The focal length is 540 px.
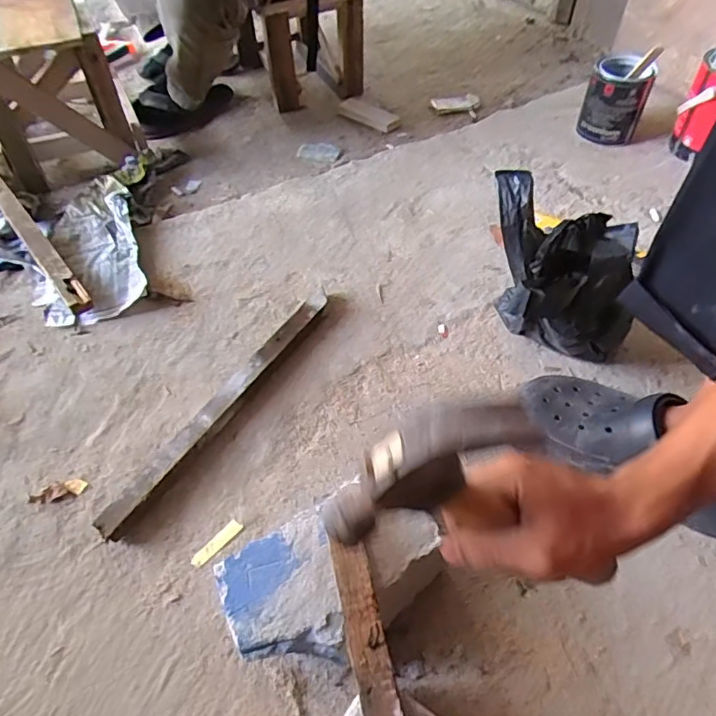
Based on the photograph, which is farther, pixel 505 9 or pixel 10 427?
pixel 505 9

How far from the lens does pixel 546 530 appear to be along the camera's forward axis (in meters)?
0.314

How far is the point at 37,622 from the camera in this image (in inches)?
20.86

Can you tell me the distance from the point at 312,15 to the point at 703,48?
34.45 inches

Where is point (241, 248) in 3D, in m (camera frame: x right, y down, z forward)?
(-0.187, -0.177, 0.870)

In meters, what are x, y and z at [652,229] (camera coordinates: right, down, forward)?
(0.487, -0.212, 0.895)

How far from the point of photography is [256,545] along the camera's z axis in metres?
0.495

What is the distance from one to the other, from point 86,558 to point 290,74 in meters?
1.074

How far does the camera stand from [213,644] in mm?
511

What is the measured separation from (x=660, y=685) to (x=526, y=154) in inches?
35.36

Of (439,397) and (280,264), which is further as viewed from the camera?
(280,264)

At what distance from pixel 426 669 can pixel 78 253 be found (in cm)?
77.9

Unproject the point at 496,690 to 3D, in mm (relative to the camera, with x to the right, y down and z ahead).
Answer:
(124, 297, 484)

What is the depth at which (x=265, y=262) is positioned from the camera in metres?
0.852

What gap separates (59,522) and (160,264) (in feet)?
1.347

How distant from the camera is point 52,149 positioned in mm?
1033

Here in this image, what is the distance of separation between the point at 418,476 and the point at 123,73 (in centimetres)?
142.3

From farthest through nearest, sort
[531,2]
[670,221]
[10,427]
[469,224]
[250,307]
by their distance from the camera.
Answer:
[531,2]
[469,224]
[250,307]
[10,427]
[670,221]

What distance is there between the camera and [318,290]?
78.6 centimetres

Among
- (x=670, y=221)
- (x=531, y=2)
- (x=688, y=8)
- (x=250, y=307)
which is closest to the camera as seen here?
(x=670, y=221)

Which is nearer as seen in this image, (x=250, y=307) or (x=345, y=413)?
(x=345, y=413)

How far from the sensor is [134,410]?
68.2cm

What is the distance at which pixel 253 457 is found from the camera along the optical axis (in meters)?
0.636
